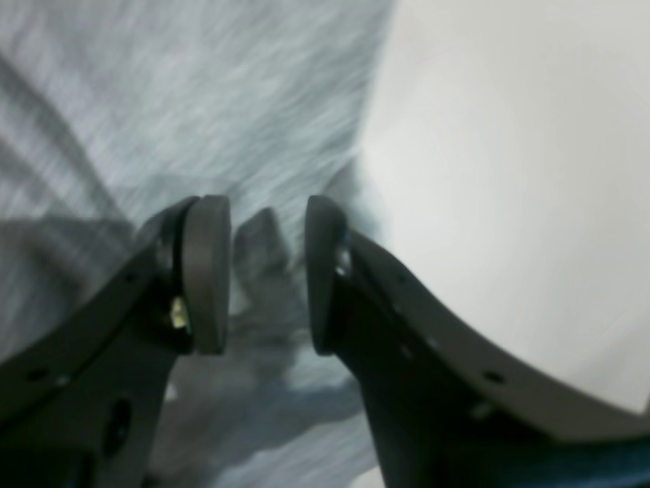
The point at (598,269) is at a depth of 25.3 cm.
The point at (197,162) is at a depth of 13.2 cm.
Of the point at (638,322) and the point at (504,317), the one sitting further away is the point at (638,322).
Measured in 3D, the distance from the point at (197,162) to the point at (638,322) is 30.9 cm.
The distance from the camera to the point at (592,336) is 25.5 cm.
